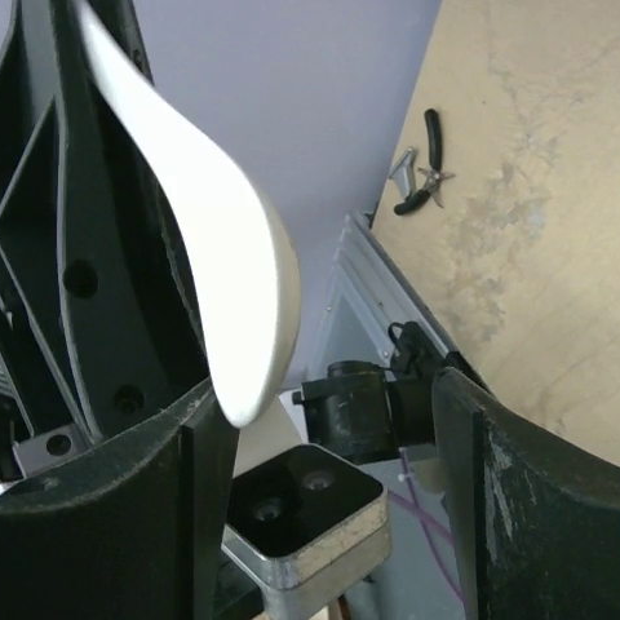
distance left right from fingers to the white spoon? -> left: 16 mm
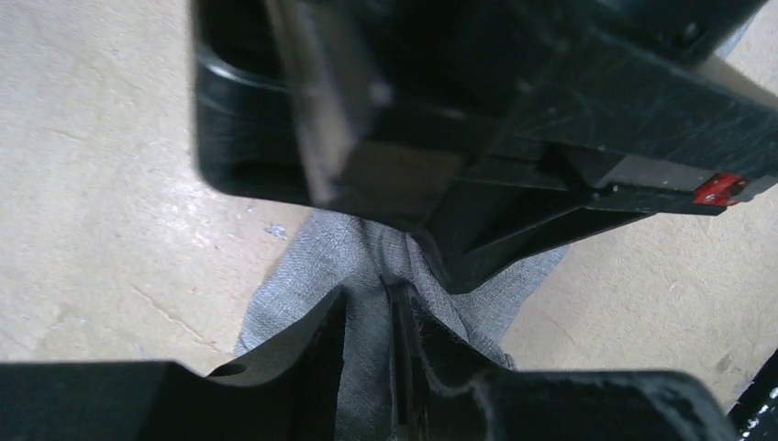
distance left right from fingers to the cloth at <347, 250>? -> left: 11 mm
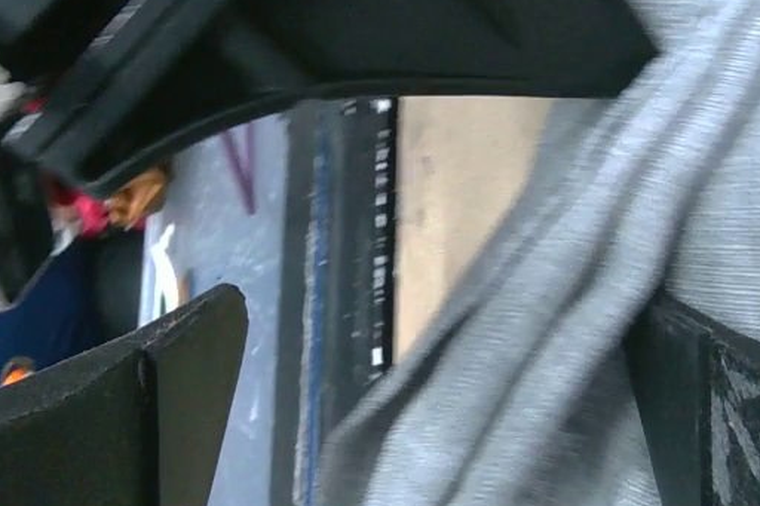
distance left right from fingers to the cloth at <486, 454>? -> right: 12 mm
